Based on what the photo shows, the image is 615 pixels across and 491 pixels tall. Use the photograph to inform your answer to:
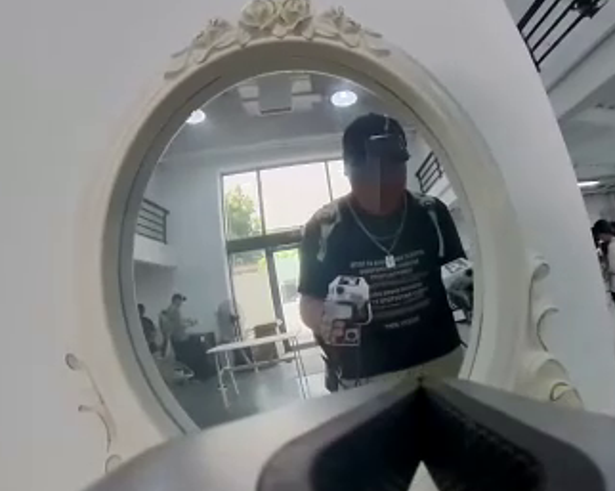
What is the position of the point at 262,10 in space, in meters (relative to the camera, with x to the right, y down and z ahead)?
(-0.081, -0.303, 0.334)

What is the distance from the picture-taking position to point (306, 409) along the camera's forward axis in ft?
0.275

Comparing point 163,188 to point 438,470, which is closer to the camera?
point 438,470

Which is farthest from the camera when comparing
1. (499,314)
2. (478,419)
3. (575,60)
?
(575,60)

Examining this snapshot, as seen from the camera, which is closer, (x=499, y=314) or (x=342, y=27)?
(x=499, y=314)

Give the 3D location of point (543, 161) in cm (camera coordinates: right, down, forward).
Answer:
(36.8, -14.3, 34.6)

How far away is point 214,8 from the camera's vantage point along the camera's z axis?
1.196ft

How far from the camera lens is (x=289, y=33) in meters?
0.341

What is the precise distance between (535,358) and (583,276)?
0.623 feet

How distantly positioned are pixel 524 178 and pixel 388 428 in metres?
0.420

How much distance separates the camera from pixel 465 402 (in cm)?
7.4

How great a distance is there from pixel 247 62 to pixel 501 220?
0.395m

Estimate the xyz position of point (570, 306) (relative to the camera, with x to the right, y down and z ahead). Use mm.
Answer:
(380, 98, 302)

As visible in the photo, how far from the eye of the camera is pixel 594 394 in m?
0.275

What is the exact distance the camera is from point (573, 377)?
28.2 centimetres

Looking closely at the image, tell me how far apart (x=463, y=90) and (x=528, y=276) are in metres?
0.297

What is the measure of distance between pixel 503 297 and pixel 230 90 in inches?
18.15

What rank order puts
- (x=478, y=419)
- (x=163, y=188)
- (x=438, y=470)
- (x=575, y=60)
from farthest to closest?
(x=575, y=60), (x=163, y=188), (x=438, y=470), (x=478, y=419)

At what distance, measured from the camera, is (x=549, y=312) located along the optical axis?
269 mm

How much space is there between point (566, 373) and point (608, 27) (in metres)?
2.923

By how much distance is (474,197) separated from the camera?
0.314 metres

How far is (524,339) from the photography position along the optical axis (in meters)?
0.268

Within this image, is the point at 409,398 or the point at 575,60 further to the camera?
the point at 575,60
